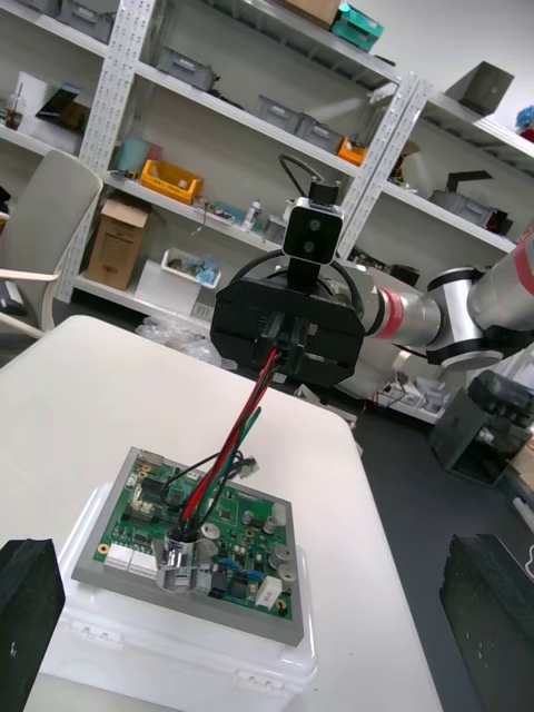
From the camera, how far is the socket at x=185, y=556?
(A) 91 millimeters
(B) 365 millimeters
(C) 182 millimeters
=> B
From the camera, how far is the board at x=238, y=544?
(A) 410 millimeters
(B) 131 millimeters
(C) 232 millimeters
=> A
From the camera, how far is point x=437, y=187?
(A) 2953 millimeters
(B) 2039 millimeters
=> A
